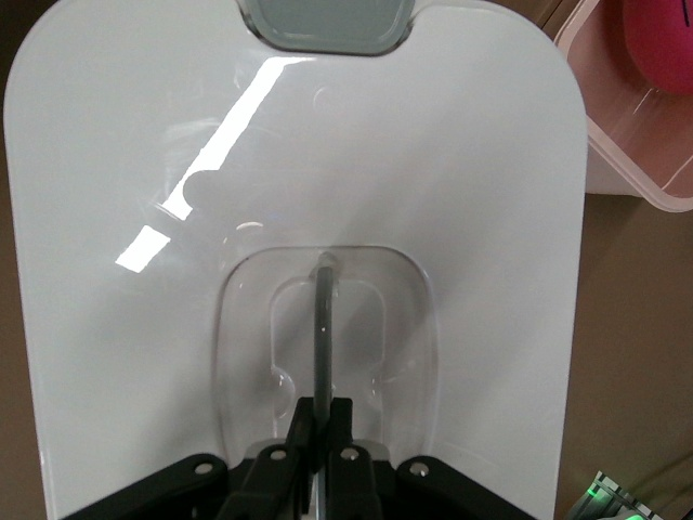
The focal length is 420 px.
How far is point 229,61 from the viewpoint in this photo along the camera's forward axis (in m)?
0.158

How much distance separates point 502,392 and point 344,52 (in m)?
0.158

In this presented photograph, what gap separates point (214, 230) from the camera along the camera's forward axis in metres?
0.169

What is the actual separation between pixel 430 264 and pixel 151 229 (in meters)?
0.114

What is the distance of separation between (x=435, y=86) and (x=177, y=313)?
0.139 metres

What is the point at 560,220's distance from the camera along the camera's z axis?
7.02 inches

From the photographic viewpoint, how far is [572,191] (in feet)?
0.580

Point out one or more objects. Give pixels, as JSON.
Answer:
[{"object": "clear recessed handle", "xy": [326, 348]}]

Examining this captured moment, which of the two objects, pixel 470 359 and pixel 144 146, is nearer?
pixel 144 146

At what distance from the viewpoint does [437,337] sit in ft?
0.601

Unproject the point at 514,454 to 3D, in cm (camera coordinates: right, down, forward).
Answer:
(7.6, 8.8, 19.3)

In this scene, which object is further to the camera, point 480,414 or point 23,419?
point 23,419

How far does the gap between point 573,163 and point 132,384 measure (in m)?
0.203

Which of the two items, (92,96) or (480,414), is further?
(480,414)

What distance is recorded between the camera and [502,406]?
0.620 ft

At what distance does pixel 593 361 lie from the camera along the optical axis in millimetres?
588

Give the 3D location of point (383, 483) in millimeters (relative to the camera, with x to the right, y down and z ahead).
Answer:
(9, 58, 111)

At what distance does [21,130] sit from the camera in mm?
143
